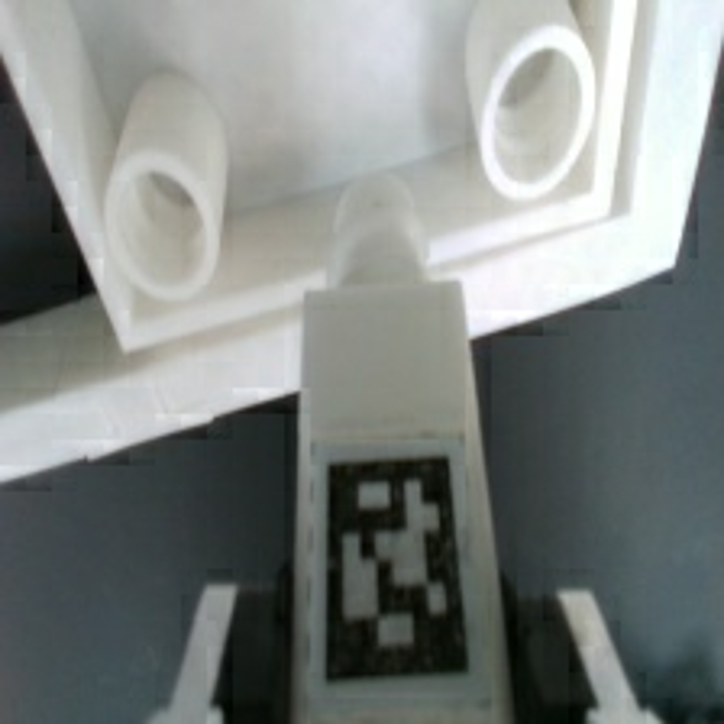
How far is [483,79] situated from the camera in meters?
0.15

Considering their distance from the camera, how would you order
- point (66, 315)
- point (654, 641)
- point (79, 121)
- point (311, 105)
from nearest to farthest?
point (79, 121)
point (311, 105)
point (66, 315)
point (654, 641)

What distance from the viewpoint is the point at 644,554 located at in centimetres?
32.1

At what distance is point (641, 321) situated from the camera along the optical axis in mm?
236

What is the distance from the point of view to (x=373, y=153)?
0.19 metres

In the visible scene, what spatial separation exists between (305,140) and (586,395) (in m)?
0.16

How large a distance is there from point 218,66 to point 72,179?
48mm

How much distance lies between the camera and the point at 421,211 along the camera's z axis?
0.18 metres

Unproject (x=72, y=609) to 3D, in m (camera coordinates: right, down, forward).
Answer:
(-0.169, 0.082, 0.294)

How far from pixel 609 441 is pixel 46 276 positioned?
26.5 cm

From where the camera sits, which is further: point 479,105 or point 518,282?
point 518,282

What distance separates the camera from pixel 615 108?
0.16 m

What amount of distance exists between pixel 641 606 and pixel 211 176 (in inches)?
12.86

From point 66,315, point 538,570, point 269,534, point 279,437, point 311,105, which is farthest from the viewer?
point 538,570

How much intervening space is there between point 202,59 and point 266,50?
0.069 feet

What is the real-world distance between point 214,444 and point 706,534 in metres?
0.29

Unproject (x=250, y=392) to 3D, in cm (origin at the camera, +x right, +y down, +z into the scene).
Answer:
(-4.5, 0.8, 19.5)

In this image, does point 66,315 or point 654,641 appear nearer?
point 66,315

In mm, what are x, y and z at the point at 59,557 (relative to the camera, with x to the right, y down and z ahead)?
(-164, 60, 273)

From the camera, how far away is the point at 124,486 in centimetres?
25.3

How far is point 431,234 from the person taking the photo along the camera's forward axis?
174 mm

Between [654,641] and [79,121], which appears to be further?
[654,641]

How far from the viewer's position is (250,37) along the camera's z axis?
165 millimetres
